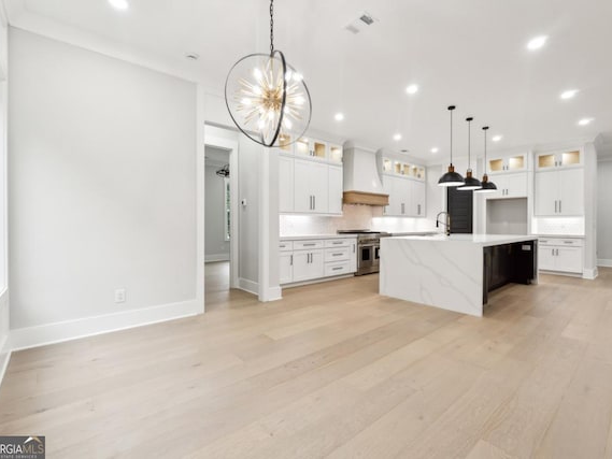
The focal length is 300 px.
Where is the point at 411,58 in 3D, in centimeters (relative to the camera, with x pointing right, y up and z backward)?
(111, 179, -311)

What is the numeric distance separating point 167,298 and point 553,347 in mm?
3766

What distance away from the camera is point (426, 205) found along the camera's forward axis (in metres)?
8.33

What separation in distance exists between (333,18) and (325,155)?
3.43 m

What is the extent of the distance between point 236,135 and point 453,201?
19.0 ft

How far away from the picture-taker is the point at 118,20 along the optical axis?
270 cm

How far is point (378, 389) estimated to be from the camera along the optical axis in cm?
192

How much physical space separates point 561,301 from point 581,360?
2159mm

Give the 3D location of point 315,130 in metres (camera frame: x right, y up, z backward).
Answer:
(0.19, 1.86, -5.68)

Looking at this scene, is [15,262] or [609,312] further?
[609,312]

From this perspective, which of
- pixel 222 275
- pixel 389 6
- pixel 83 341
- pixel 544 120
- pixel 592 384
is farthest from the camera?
pixel 222 275

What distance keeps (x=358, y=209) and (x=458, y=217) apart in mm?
2783

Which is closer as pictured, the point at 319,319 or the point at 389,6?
the point at 389,6

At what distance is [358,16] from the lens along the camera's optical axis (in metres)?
2.49

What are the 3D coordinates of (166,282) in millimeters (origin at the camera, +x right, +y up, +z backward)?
(-1522, -578, -3391)

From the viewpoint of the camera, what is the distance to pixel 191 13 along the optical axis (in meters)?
2.57

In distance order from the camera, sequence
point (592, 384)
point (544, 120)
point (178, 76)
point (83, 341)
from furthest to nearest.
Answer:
1. point (544, 120)
2. point (178, 76)
3. point (83, 341)
4. point (592, 384)

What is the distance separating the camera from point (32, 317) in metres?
2.71

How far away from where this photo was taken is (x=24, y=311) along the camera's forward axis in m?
2.68

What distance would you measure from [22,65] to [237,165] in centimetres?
273

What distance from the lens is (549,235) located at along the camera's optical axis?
6.09 meters

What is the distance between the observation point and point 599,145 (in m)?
5.89

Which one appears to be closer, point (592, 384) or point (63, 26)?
point (592, 384)
